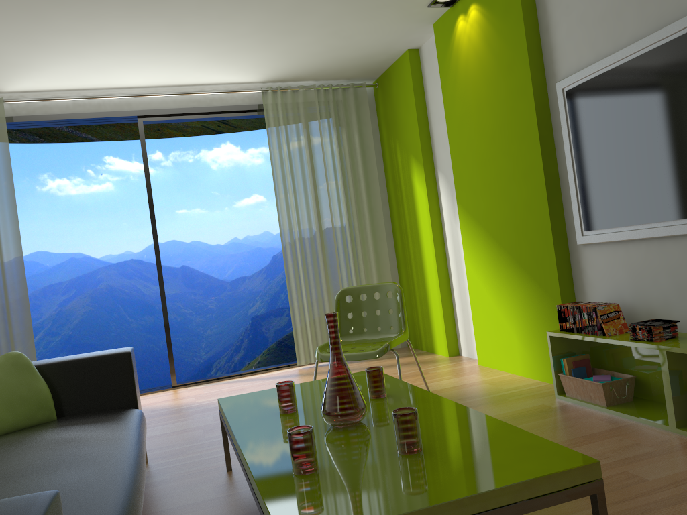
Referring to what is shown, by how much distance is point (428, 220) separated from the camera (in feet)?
16.7

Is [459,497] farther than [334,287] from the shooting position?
No

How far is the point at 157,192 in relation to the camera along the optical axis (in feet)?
36.8

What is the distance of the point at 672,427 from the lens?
258 centimetres

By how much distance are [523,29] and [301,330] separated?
3.14 meters

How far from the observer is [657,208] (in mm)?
2826

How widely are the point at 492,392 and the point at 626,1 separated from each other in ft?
7.43

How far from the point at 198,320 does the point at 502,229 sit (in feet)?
27.6

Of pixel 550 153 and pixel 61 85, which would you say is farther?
pixel 61 85

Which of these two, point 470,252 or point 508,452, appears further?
point 470,252

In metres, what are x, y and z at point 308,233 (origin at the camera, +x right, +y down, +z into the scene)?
(-0.33, -0.23, 5.50)

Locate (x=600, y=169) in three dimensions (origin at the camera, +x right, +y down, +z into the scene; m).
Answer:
(1.36, -0.47, 3.15)

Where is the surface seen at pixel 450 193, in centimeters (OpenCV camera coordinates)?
(87, -52, 485)

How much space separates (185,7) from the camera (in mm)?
3735

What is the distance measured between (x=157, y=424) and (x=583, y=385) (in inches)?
106

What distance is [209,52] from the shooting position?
179 inches

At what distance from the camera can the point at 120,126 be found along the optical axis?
36.3 ft

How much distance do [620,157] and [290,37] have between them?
102 inches

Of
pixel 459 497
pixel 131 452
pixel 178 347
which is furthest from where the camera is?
pixel 178 347

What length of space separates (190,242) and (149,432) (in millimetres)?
7875

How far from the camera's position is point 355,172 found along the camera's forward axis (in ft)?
18.6

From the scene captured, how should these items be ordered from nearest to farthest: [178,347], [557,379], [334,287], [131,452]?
[131,452]
[557,379]
[334,287]
[178,347]

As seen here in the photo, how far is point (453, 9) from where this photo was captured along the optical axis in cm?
425
